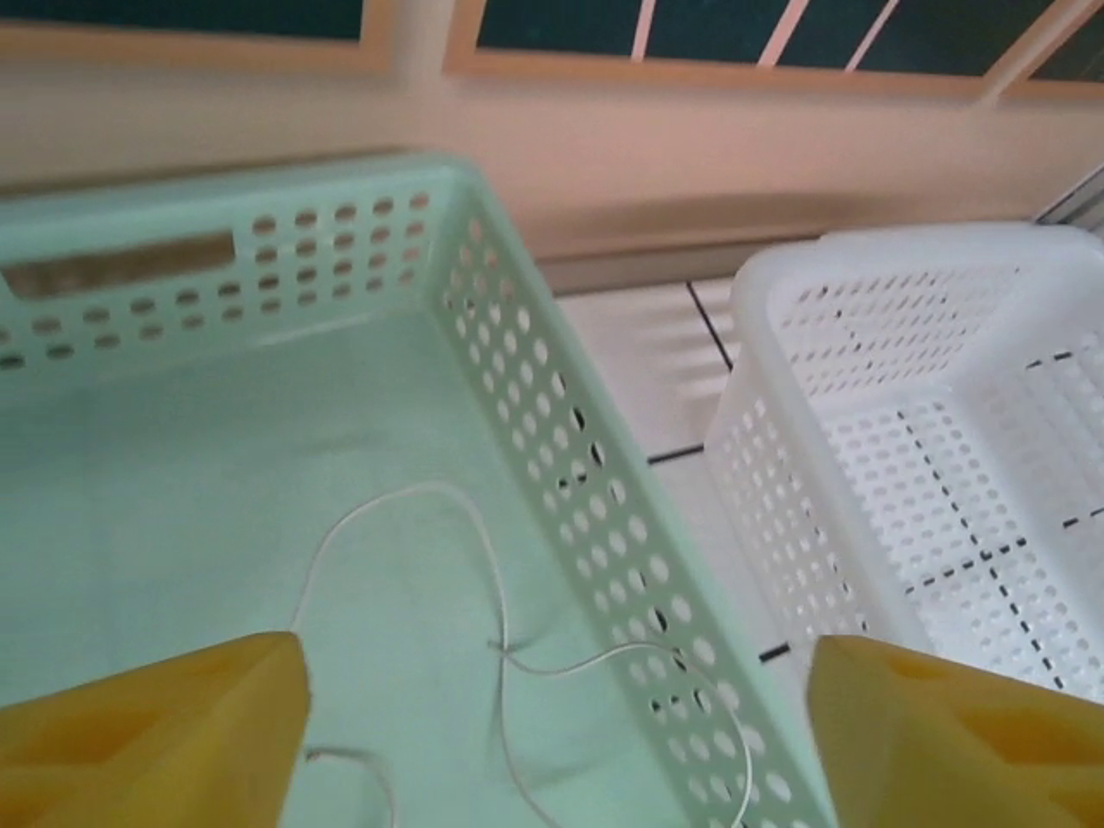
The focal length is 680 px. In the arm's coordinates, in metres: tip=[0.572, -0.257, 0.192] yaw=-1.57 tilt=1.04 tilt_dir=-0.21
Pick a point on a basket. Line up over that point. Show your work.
Basket: pixel (556, 432)
Going straight down, the gripper lands at: (390, 763)
Gap right in the picture ≈ 0.042 m
Gap up in the picture ≈ 0.112 m
Picture right, in the arm's axes = (cos(yaw), sin(yaw)) = (cos(-1.57), sin(-1.57)) = (0.001, -1.000)
Picture up, in the arm's axes = (-sin(yaw), cos(yaw)) = (1.000, 0.001)
Move = gap right · picture right + gap up · picture up = 0.042 · (0.001, -1.000) + 0.112 · (1.000, 0.001) = (0.112, -0.042) m
Goal = tip + move = (0.572, -0.257) + (0.112, -0.042) = (0.684, -0.299) m
Length of the move = √(0.112² + (-0.042)²) = 0.120 m
Lined up before moving (within 0.02 m)? 0.120 ≥ 0.02, so no
